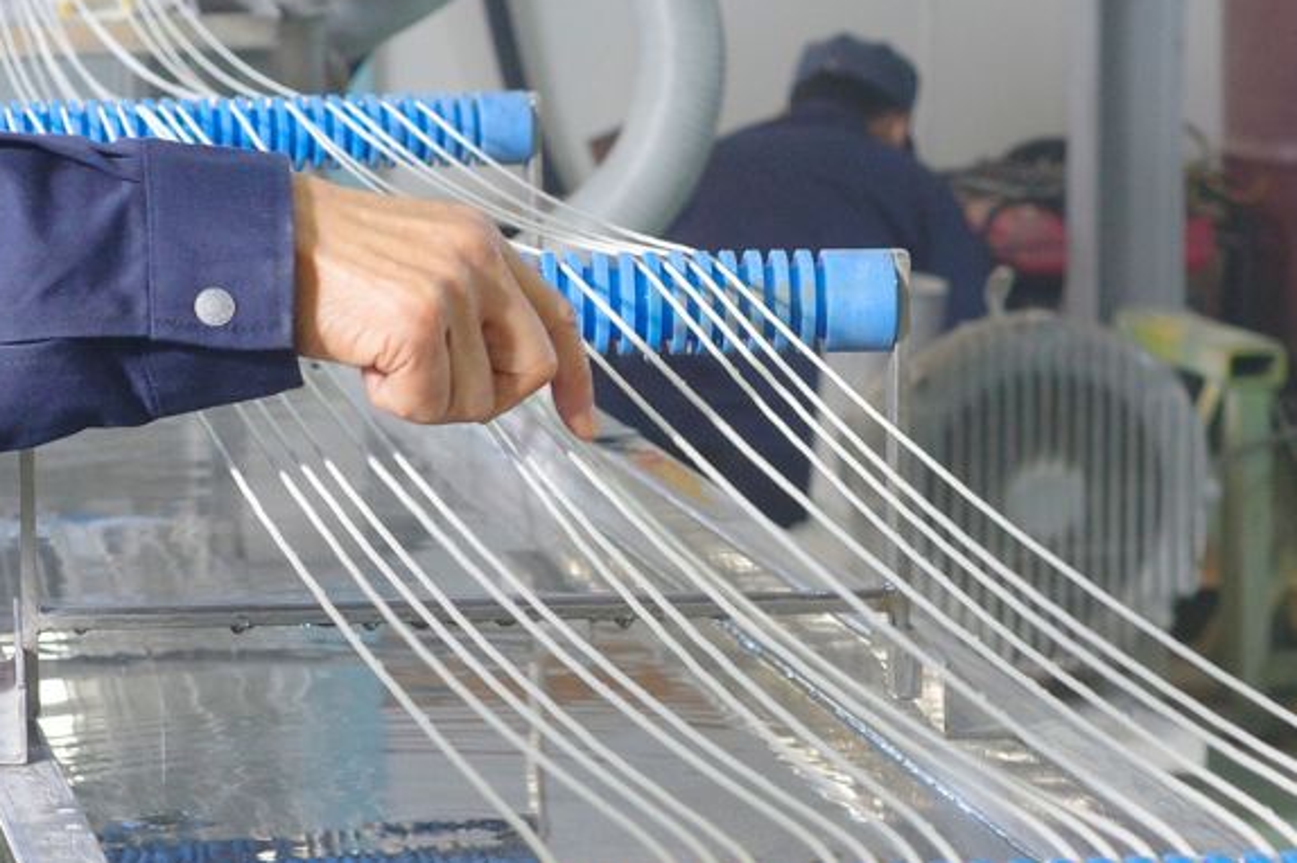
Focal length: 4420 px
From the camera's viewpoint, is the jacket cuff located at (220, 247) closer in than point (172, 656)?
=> yes
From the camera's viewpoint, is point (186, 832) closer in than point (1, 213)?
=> no
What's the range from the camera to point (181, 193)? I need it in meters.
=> Judging by eye, point (181, 193) is 2.32 m from the camera.
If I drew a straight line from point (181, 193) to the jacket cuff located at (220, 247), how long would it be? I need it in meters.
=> The estimated distance from the jacket cuff located at (220, 247) to point (181, 193) is 0.03 m.
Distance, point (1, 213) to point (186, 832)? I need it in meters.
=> The vector from point (1, 213) to point (186, 832) has a length of 0.82 m.
